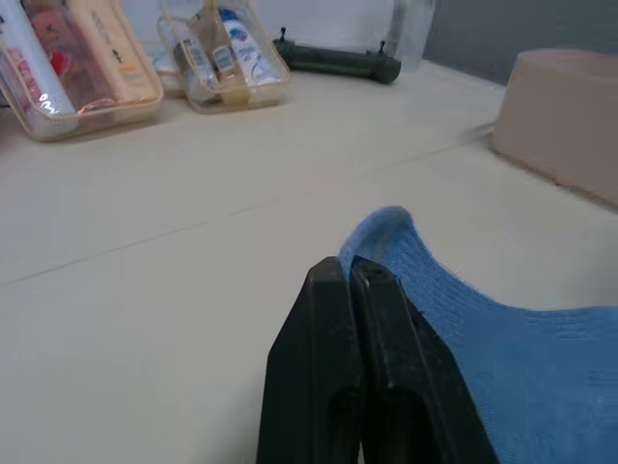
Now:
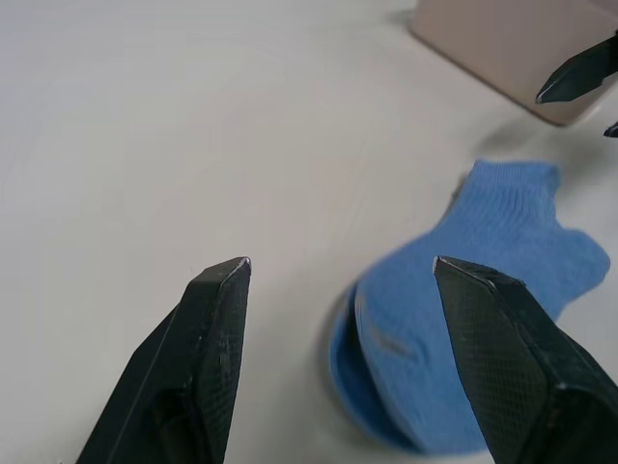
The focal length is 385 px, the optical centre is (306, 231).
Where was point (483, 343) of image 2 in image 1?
on the gripper
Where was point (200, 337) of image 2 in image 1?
on the gripper
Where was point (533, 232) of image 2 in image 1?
out of view
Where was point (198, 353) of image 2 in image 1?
on the gripper
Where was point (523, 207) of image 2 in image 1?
out of view
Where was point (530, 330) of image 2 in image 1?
on the gripper
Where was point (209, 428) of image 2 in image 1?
on the gripper
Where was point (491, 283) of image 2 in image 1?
on the gripper
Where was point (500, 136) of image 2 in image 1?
out of view
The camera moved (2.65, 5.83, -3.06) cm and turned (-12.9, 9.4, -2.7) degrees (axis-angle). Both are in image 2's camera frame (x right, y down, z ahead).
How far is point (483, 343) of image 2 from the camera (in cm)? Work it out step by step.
Match in image 1: it moves with the camera, so can't triangulate
Estimated depth ≈ 7.4 cm
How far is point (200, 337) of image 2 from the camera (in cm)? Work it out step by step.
Match in image 1: it moves with the camera, so can't triangulate
Estimated depth ≈ 6.3 cm
